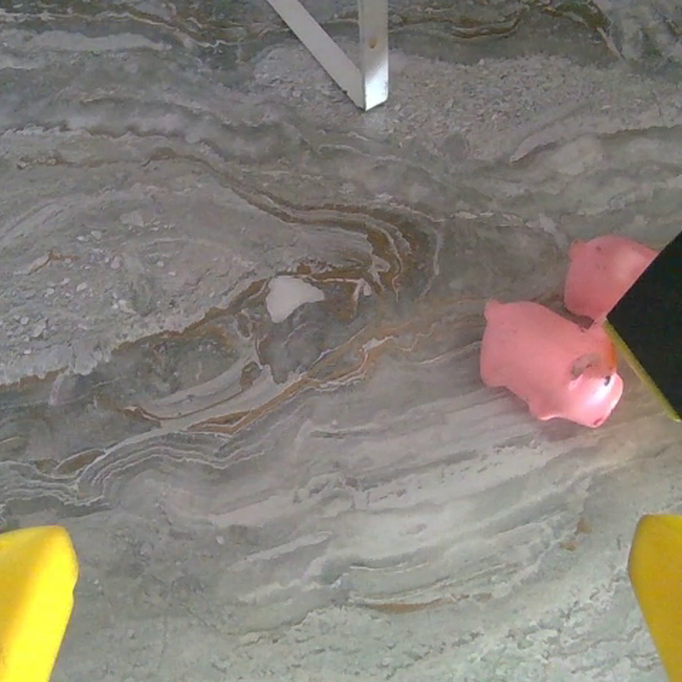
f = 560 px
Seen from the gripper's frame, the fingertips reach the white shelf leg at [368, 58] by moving 0 inches to the right, 3 inches up and 7 inches forward.
